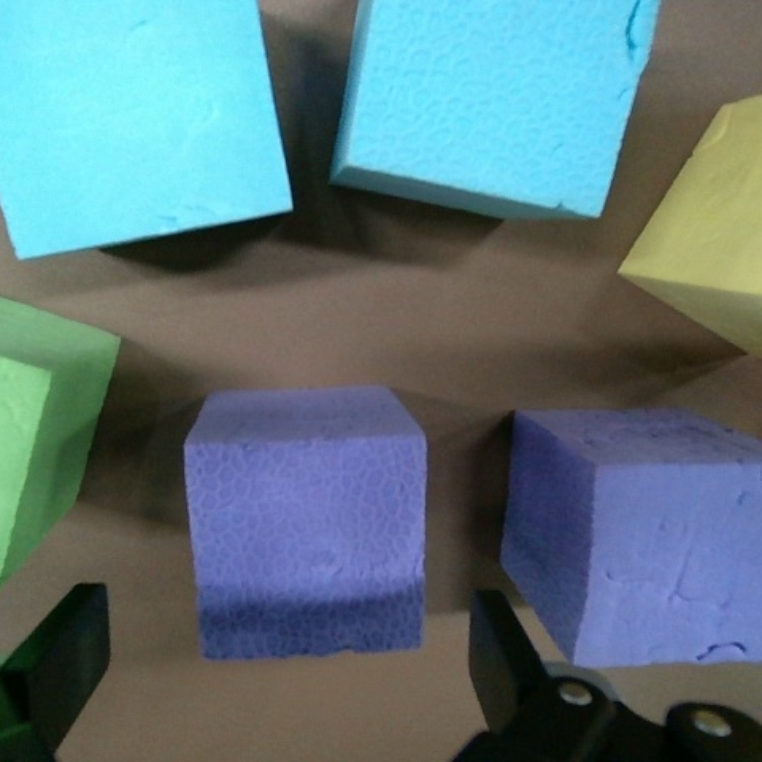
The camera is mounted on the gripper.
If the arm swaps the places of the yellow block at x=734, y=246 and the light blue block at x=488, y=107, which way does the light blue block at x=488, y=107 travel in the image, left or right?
Right.
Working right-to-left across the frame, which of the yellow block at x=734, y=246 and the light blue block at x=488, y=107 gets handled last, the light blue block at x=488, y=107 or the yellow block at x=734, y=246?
The light blue block.
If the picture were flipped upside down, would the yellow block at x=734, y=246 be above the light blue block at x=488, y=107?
Yes.
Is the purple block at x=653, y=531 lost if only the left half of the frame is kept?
Yes.
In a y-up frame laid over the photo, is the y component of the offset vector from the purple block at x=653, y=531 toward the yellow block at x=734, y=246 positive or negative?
Positive.
